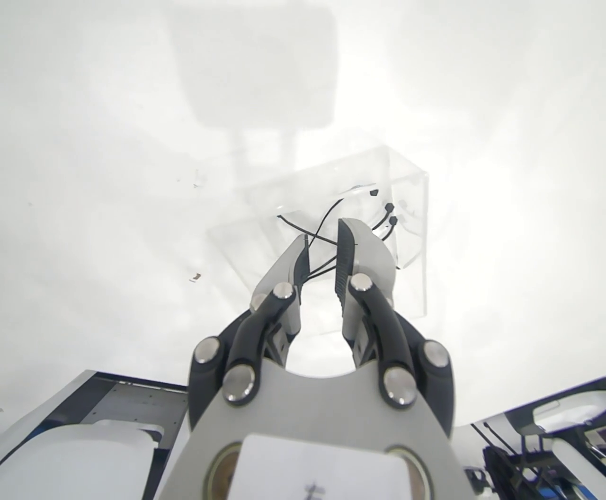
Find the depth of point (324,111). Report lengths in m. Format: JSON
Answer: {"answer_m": 0.104}
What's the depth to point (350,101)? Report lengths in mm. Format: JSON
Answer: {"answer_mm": 102}
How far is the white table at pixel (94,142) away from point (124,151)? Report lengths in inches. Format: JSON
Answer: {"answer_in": 0.5}
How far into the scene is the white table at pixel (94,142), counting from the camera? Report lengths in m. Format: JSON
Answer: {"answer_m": 0.108}
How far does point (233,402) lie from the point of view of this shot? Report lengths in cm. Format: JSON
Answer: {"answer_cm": 5.1}
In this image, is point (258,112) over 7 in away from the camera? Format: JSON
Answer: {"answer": false}
